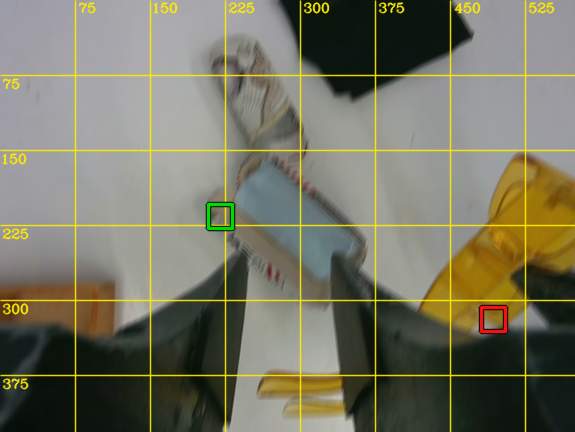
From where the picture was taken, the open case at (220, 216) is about 32.9 centimeters away.
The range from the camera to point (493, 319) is 22.3 centimeters.
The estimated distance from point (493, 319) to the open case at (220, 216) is 23.3 centimeters.
